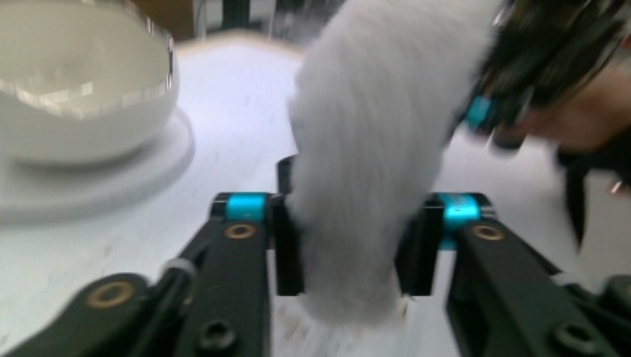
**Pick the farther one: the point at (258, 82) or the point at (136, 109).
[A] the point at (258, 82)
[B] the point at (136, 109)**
[A] the point at (258, 82)

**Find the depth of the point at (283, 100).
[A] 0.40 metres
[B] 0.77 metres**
[A] 0.40 metres

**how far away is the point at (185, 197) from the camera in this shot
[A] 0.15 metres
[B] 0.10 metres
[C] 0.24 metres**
[C] 0.24 metres

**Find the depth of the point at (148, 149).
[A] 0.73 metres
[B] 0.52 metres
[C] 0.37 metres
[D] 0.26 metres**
[D] 0.26 metres

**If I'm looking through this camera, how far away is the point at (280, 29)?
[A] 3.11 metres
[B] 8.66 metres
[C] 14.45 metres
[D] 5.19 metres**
[A] 3.11 metres

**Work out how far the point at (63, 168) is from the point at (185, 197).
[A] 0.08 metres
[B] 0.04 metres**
[A] 0.08 metres

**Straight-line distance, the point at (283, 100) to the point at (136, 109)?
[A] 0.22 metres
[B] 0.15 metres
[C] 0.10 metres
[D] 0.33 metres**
[A] 0.22 metres

